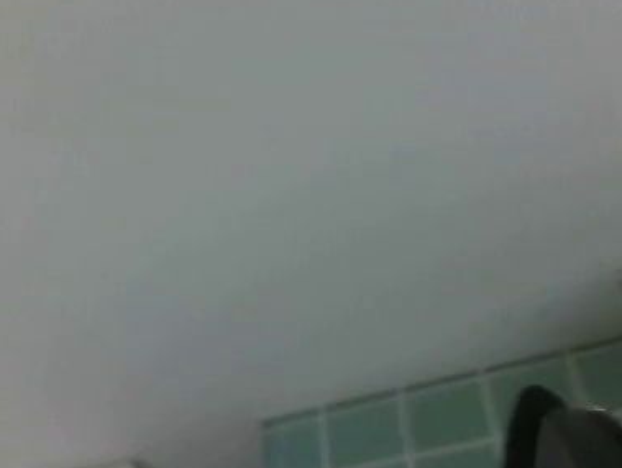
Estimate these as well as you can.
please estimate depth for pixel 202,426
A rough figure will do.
It's about 64 centimeters away.
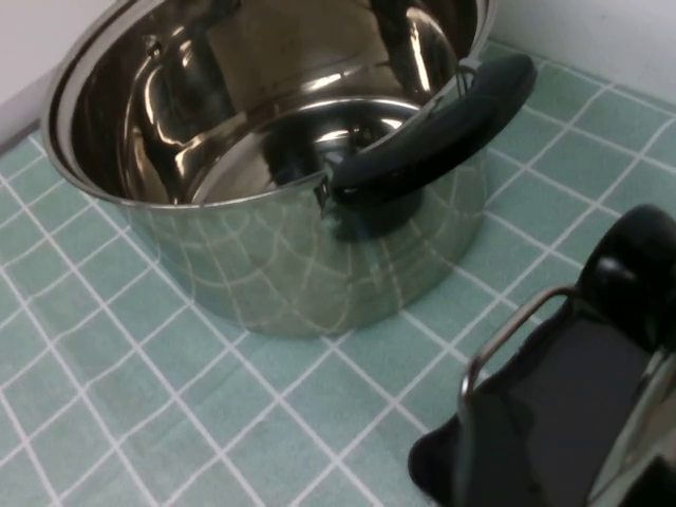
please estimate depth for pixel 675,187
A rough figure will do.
It's about 36 centimeters away.
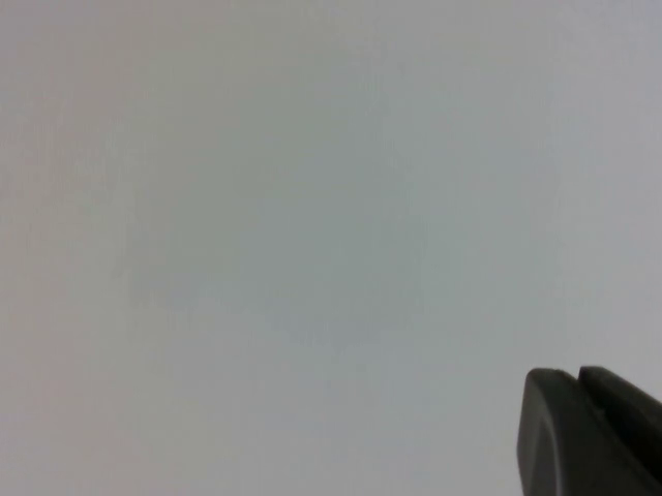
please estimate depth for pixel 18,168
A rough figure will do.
It's about 42 centimeters away.
